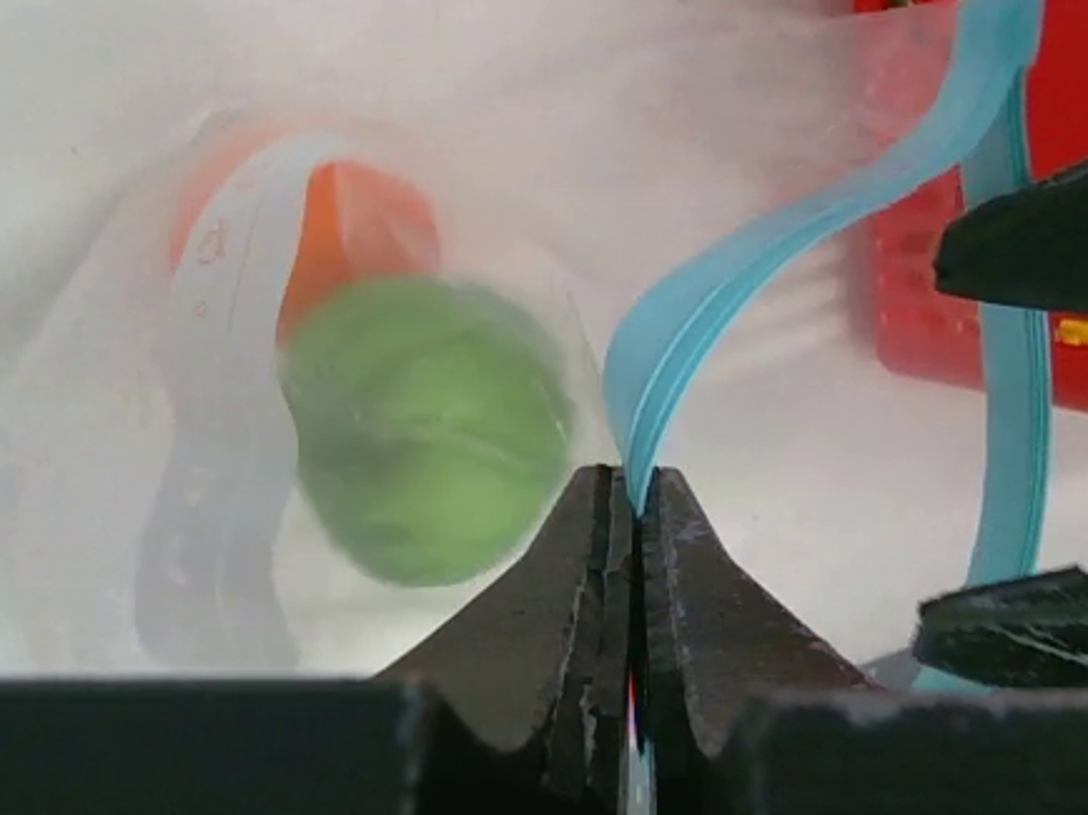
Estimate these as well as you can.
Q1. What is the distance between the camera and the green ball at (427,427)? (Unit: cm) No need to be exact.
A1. 34

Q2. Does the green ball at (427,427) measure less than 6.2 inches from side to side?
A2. yes

